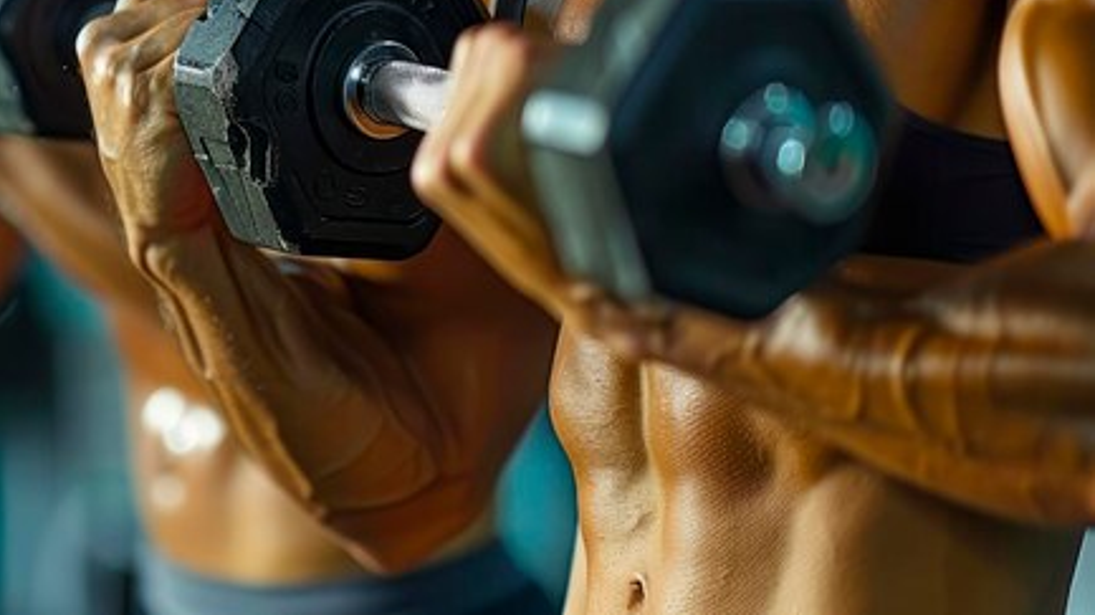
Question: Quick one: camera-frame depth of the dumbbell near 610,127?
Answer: 1.674 m

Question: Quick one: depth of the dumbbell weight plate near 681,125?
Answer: 1.680 m

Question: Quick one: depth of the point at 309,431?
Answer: 2.289 m

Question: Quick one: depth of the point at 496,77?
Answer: 1.753 m

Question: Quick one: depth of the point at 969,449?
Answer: 1.751 m

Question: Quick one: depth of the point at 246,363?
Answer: 2.266 m

